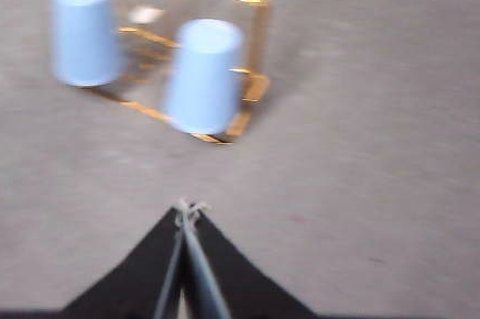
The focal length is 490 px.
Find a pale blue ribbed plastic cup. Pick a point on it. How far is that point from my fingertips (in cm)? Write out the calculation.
Where the fingertips would meet: at (193, 241), depth ≈ 12.3 cm
Pale blue ribbed plastic cup: at (86, 47), depth ≈ 54.0 cm
Ahead = object depth - fingertip depth = 54.0 - 12.3 = 41.7 cm
Right of the fingertips ≈ -11.3 cm
Down from the fingertips ≈ -11.1 cm
Straight-line distance = √(ahead² + right² + down²) = √(41.7² + (-11.3)² + (-11.1)²) = 44.6 cm
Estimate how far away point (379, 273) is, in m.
0.498
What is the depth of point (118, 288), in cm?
8.6
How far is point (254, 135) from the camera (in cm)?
60.2
